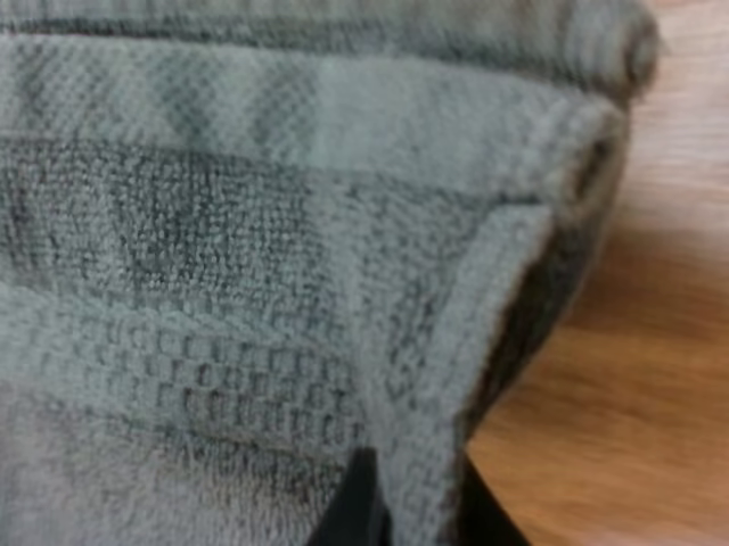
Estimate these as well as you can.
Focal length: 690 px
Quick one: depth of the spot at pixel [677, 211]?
0.128m
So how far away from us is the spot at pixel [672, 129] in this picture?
0.126m
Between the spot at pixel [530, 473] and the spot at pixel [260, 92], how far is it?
0.095m
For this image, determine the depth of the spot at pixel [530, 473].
0.146m
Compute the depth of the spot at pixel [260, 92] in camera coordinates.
0.133m
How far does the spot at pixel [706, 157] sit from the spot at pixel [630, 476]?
0.064m
